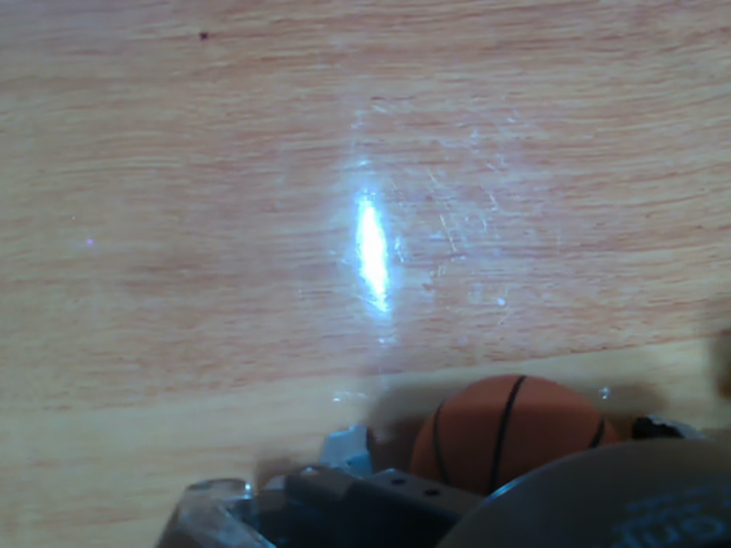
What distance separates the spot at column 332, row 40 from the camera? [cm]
23.7 centimeters.
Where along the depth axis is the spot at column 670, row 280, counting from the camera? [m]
0.226 meters.
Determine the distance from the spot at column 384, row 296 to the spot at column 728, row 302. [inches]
4.4 inches.
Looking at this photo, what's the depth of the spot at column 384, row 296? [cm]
23.0 centimeters.
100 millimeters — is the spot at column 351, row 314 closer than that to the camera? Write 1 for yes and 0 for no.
0
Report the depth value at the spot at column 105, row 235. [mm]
236 millimeters.
